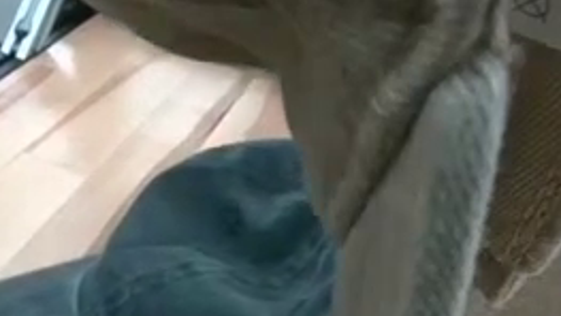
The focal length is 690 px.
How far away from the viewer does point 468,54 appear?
0.064 meters

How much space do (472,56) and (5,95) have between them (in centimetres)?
43.3

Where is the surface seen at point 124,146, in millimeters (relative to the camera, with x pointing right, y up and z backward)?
(-97, 6, -435)

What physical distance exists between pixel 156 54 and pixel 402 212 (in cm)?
49.9

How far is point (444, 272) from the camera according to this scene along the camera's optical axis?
0.212 feet

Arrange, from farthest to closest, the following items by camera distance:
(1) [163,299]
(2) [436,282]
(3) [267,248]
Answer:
(3) [267,248], (1) [163,299], (2) [436,282]

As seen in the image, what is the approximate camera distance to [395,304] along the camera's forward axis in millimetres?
68

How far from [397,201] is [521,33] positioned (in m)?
0.030

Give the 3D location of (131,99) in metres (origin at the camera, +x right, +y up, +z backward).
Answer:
(-0.103, 0.039, -0.484)

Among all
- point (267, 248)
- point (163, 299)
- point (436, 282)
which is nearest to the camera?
point (436, 282)

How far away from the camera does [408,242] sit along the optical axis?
0.066 m

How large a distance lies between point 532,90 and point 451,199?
0.032 metres

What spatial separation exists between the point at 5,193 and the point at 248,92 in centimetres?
21.1

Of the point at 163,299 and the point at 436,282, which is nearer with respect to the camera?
the point at 436,282

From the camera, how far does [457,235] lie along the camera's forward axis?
0.210ft

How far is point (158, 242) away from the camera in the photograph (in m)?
0.280

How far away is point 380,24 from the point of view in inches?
2.67

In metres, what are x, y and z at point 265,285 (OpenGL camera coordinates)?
(-0.006, -0.048, -0.259)

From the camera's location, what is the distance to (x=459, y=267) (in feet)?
0.213

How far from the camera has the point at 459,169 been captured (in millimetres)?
63

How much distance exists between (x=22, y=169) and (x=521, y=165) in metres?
0.349
